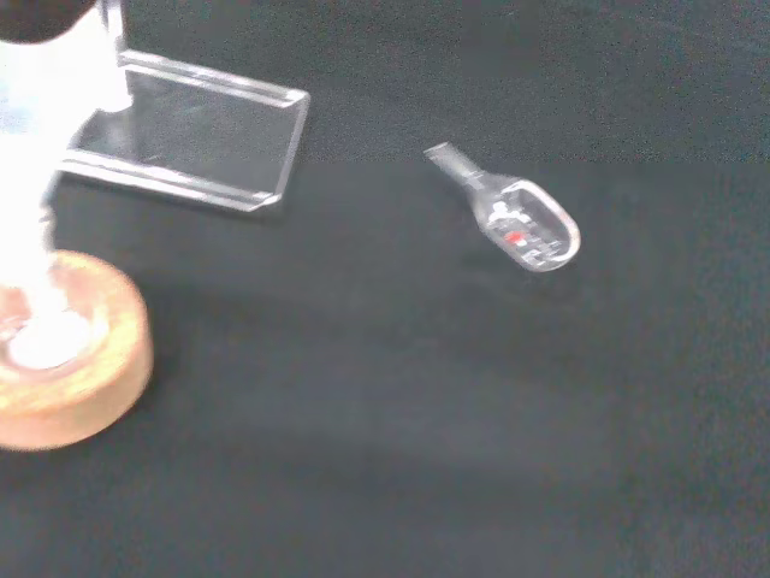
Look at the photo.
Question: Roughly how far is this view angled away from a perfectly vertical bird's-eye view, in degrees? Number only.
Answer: 40

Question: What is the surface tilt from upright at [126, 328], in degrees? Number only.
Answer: 86

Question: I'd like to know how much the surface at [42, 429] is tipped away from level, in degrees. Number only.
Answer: 90

